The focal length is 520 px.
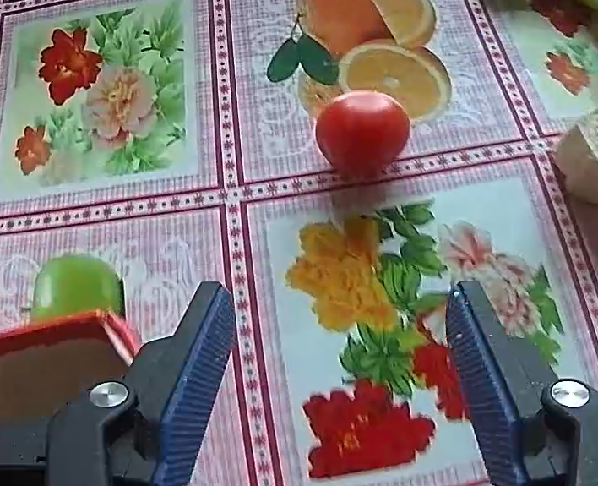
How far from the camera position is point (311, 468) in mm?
158

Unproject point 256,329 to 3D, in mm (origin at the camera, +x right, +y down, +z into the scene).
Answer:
(-15, 30, 178)

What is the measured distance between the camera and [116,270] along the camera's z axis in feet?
0.62

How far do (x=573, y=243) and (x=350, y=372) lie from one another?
9.7 centimetres

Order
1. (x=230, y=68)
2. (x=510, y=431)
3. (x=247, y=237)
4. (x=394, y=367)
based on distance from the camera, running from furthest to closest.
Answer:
1. (x=230, y=68)
2. (x=247, y=237)
3. (x=394, y=367)
4. (x=510, y=431)

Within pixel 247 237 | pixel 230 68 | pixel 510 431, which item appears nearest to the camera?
pixel 510 431

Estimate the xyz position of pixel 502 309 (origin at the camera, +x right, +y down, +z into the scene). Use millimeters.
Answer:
(71, 25, 173)

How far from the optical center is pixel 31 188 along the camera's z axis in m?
0.21

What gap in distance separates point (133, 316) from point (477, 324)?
0.13 m

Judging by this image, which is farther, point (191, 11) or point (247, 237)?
point (191, 11)

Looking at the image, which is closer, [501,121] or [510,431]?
[510,431]

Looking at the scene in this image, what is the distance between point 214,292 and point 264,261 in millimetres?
65

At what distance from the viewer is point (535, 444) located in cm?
7.0

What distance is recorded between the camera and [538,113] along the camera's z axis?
202mm

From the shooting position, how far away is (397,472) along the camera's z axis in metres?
0.15

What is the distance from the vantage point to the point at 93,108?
218mm

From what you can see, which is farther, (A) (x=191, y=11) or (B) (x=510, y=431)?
(A) (x=191, y=11)

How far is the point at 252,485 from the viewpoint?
15.7 cm

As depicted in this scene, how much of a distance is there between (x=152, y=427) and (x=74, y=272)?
12.9cm

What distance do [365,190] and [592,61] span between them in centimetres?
13.4

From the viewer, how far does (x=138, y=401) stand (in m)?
0.09

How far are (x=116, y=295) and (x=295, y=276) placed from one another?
0.07m

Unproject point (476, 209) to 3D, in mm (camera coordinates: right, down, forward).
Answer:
(67, -12, 188)
